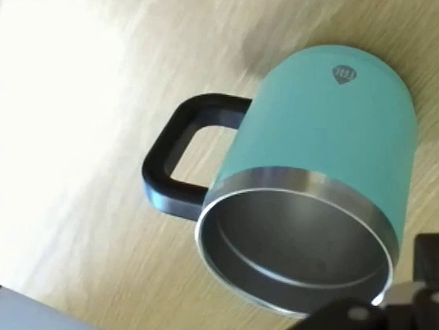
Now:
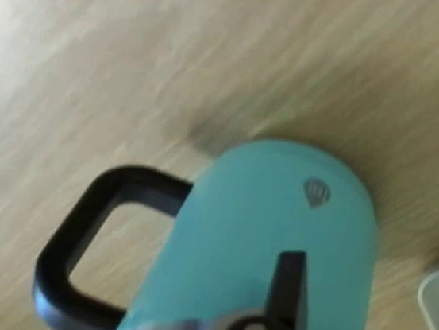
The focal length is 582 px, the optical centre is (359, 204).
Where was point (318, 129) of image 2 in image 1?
[353, 27]
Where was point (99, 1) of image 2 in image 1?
out of view
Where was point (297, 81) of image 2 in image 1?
out of view
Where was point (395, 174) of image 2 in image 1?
[429, 52]
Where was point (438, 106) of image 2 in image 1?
out of view
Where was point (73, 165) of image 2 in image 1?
hidden
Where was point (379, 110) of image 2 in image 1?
out of view
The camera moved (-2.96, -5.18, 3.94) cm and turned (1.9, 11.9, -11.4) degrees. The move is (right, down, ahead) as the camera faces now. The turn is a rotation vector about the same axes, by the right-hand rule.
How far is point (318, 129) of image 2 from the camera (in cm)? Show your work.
Same point in image 1: (353, 27)
Lens distortion: small
With the camera's turn undone = (353, 27) rotated by (-1.9, -11.9, 11.4) degrees = (266, 35)
Disparity in y = 35 − 129 = -94 px
Pixels from centre = 35 − 204 = -169 px
Depth = (focal length × move down − pixels from centre × move ahead) ÷ disparity = (582 × (-5.18) − (-169) × 3.94) ÷ (-94) = (-3014.76 − (-665.86)) ÷ (-94) = -2348.9 ÷ (-94) = 25.0 cm
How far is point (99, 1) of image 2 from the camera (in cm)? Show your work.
Same point in image 1: out of view, so can't triangulate
Estimated depth ≈ 22.8 cm
